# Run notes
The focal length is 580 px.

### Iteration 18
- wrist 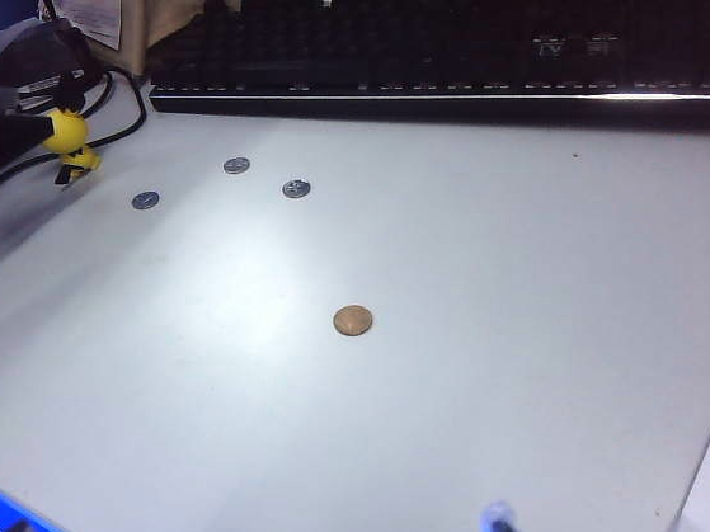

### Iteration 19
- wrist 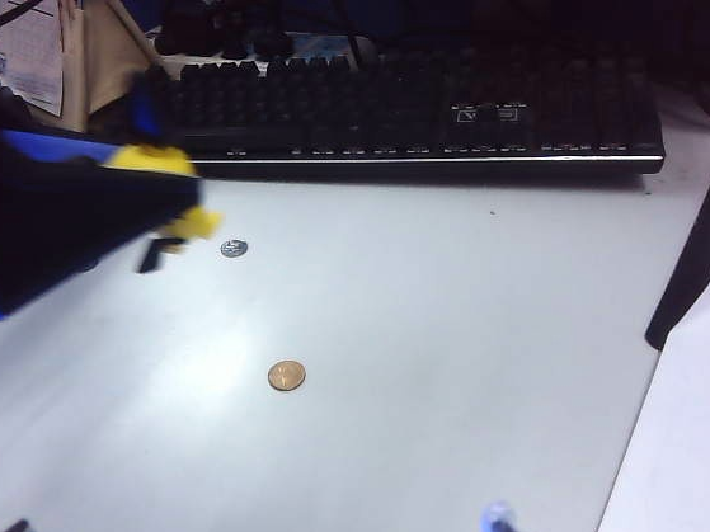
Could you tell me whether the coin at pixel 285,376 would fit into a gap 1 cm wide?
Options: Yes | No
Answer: No
